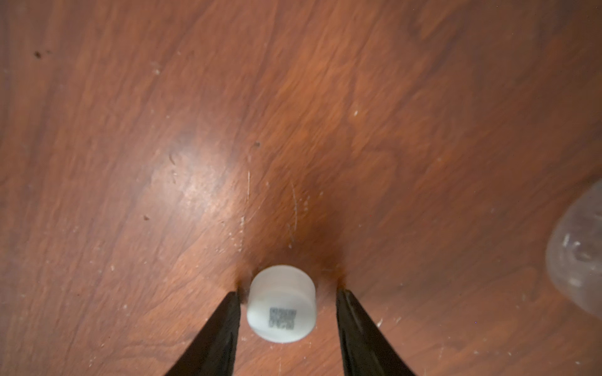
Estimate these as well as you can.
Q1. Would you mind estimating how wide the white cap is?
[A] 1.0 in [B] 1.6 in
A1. A

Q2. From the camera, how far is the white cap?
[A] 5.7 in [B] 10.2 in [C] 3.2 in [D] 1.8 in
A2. C

